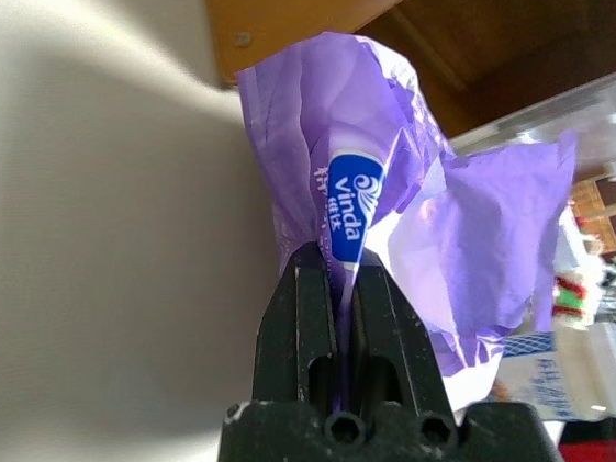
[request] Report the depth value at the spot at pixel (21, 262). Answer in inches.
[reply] 4.0
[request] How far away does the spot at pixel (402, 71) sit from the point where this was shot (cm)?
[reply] 11.0
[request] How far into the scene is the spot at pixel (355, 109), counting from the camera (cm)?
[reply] 9.7
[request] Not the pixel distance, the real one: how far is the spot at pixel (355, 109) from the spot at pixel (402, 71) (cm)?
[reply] 2.3
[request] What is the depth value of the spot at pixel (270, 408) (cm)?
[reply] 6.0
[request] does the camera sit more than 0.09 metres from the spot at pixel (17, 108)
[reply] Yep
